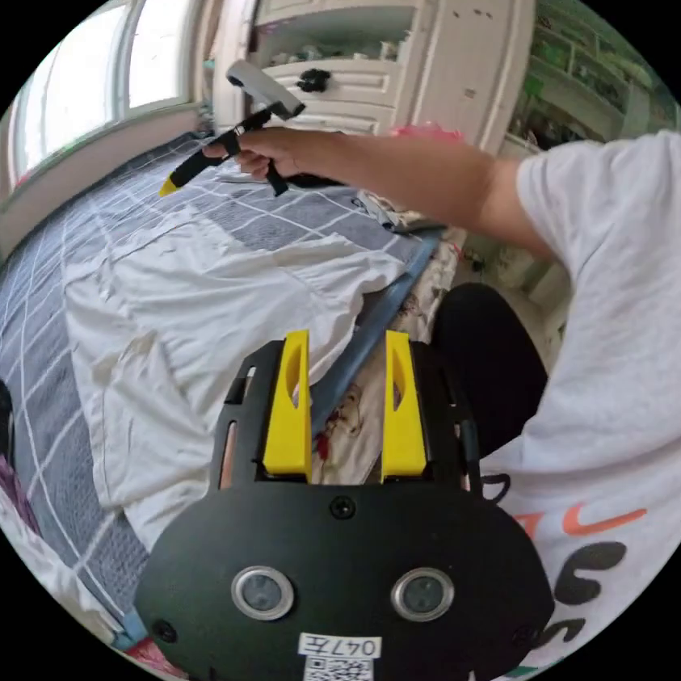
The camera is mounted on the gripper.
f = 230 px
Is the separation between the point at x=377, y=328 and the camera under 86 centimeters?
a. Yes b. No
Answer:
a. Yes
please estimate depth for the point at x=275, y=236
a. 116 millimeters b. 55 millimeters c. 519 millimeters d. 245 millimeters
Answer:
c. 519 millimeters
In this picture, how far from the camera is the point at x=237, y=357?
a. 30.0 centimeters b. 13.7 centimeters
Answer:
a. 30.0 centimeters
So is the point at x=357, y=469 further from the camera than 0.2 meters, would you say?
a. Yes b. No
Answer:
a. Yes
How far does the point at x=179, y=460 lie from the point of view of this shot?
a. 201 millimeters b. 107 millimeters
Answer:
a. 201 millimeters
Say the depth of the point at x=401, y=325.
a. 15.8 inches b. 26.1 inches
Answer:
a. 15.8 inches
